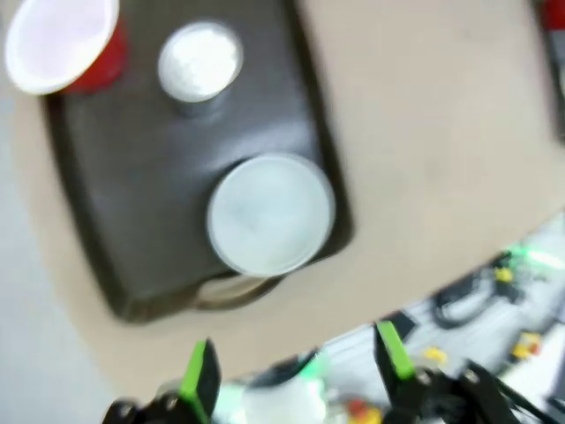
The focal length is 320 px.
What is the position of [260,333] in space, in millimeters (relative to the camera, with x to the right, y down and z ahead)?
(-19, 148, 396)

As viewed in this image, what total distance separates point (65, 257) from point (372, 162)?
1.265ft

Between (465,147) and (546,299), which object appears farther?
(546,299)

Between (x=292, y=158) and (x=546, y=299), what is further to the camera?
(x=546, y=299)

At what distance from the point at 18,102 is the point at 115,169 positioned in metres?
0.145

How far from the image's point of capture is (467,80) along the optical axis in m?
0.395

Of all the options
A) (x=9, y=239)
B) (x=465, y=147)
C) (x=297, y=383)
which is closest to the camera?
(x=9, y=239)

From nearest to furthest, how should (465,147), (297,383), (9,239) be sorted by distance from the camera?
(9,239) < (465,147) < (297,383)

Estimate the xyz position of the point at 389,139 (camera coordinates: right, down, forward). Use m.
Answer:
(0.148, -0.104, 0.390)

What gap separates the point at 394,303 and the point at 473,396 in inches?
16.16

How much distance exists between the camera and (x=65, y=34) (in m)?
0.177

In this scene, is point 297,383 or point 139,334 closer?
point 139,334

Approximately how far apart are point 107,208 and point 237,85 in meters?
0.190

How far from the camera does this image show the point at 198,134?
1.055 ft

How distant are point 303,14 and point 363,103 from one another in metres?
0.132

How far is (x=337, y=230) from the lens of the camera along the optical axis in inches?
14.81

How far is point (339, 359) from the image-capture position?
2.103ft

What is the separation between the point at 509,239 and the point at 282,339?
449mm

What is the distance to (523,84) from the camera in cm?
41.2

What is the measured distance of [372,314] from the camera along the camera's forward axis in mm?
450

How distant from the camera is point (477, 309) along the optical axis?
0.738 m

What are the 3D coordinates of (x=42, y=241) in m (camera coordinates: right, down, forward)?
(-0.263, 0.026, 0.295)

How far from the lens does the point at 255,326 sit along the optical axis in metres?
0.391
